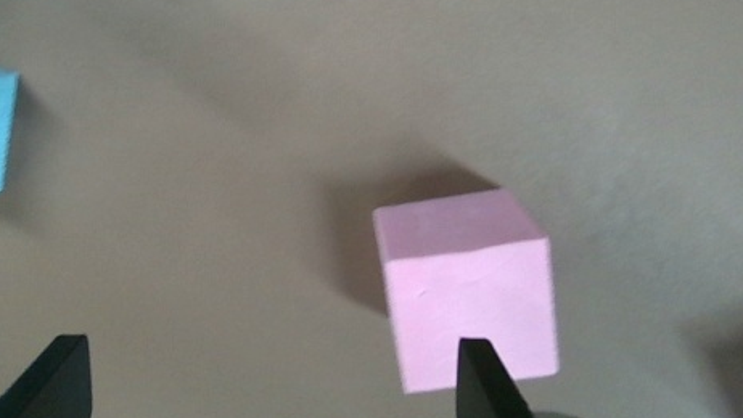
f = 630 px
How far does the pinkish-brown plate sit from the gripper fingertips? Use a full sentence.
I don't see any pinkish-brown plate in this image.

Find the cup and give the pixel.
I can't see the cup here.

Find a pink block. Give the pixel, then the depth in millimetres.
column 465, row 288, 242 mm

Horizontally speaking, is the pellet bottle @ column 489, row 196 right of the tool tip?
I can't answer that: there isn't a pellet bottle in the photo.

